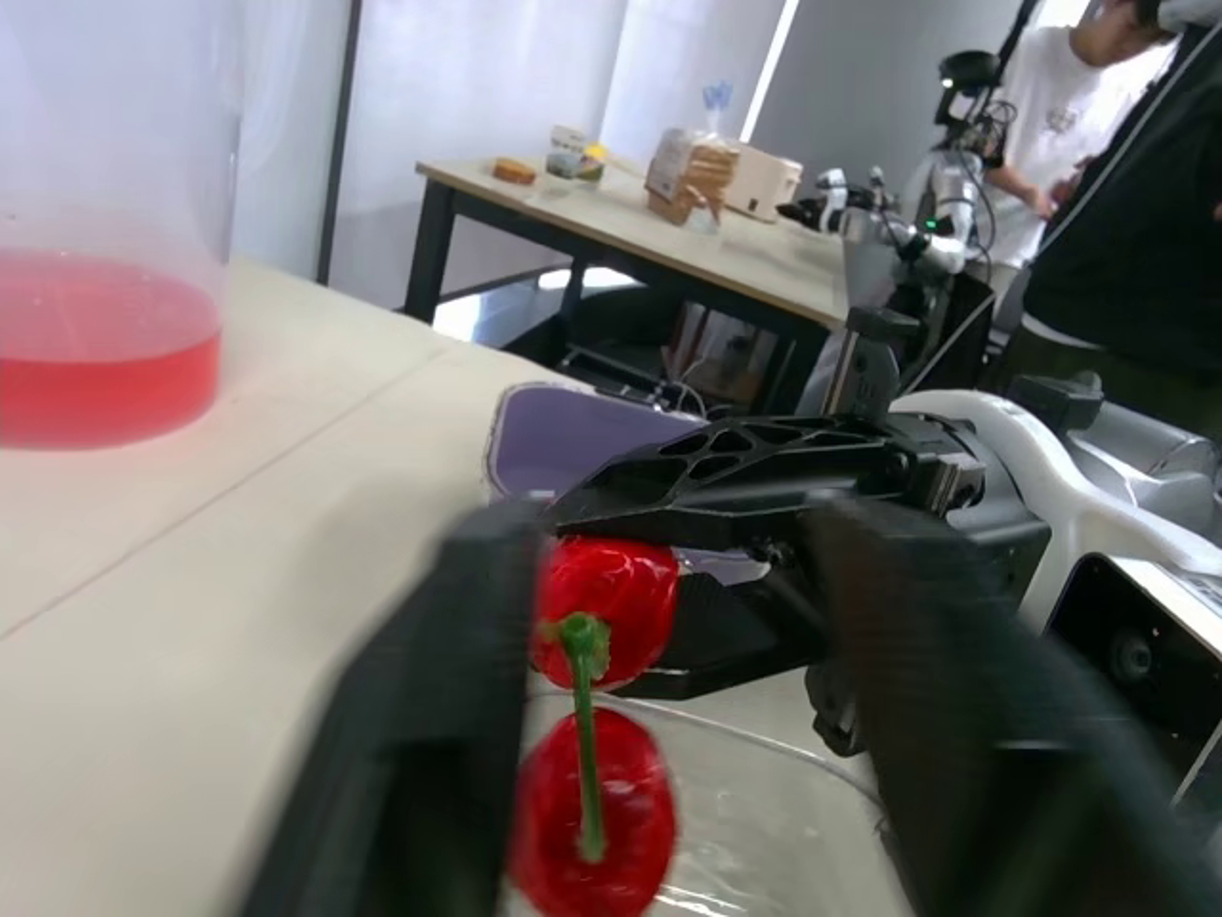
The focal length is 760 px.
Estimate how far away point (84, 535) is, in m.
0.340
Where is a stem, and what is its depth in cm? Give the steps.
Pixel: (583, 635)
Endpoints: (583, 614), (583, 858)
Span in pixels = 858 − 614 = 244 px
Actual span ≈ 3.3 cm
Depth = focal length × actual span / span in pixels = 760 × 3.3 / 244 = 10.3 cm
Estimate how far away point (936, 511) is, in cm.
13.8
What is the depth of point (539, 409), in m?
0.441
